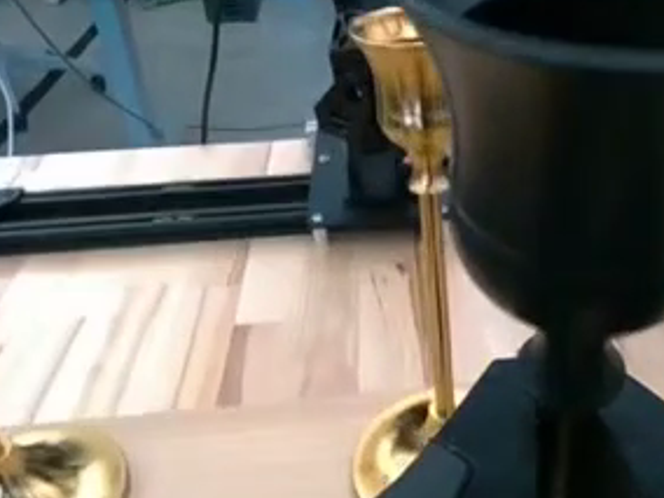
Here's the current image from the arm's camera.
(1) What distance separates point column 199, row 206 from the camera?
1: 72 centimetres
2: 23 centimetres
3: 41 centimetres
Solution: 1
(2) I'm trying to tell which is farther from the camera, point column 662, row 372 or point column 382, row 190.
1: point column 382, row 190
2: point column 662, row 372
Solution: 1
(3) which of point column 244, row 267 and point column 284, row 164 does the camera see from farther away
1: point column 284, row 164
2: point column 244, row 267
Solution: 1
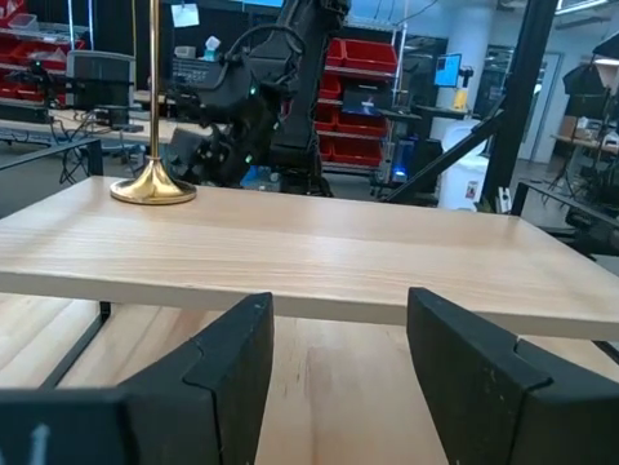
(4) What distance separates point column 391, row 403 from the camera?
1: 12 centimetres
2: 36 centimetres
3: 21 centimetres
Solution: 2
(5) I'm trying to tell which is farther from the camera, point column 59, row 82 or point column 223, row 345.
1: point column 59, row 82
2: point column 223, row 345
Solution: 1
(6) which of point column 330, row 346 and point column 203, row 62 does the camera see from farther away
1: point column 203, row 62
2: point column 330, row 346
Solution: 1
